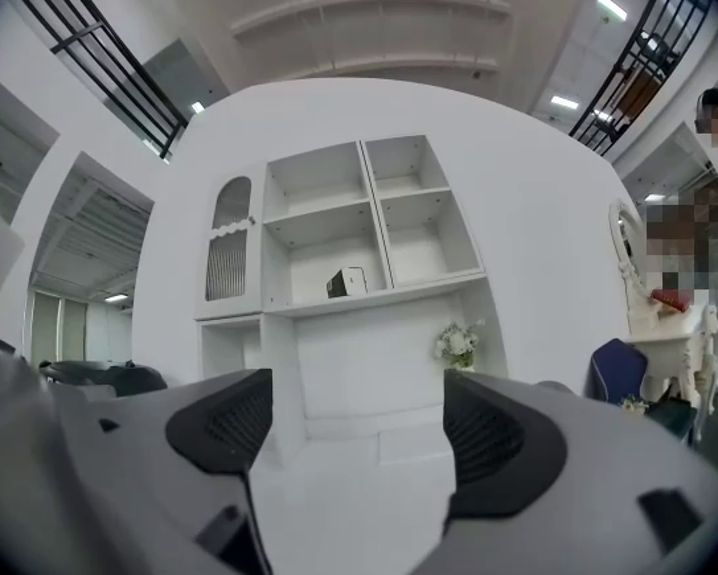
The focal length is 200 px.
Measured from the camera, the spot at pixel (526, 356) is 27 inches away.
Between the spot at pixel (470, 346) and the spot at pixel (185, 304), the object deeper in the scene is the spot at pixel (185, 304).
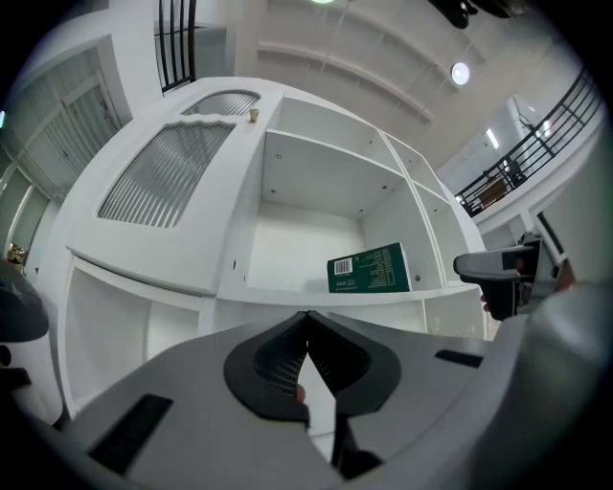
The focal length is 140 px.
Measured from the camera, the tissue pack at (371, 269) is 10 inches away.
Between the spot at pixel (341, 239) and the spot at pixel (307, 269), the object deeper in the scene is the spot at pixel (341, 239).
